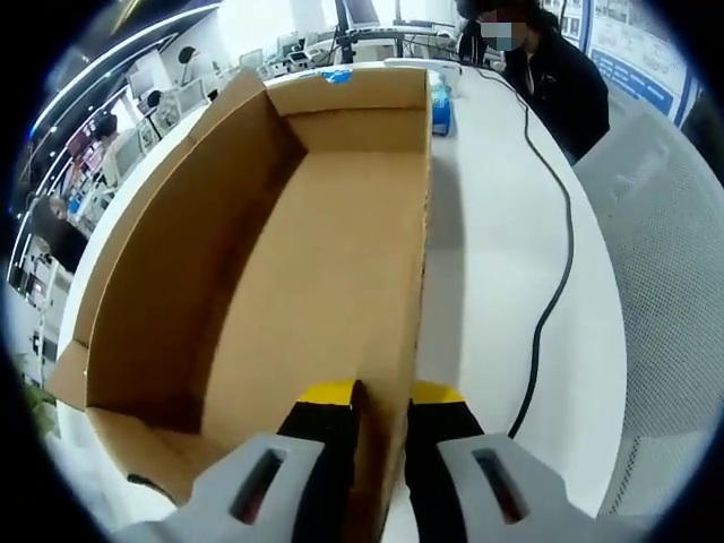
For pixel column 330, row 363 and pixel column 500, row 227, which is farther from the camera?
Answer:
pixel column 500, row 227
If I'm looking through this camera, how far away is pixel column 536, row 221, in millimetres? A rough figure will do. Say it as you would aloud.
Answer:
one hundred sixty-five millimetres
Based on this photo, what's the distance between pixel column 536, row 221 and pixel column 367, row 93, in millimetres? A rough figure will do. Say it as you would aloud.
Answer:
one hundred eighty-one millimetres
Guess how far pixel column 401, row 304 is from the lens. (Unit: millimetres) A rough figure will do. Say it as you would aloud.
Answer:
one hundred forty-two millimetres
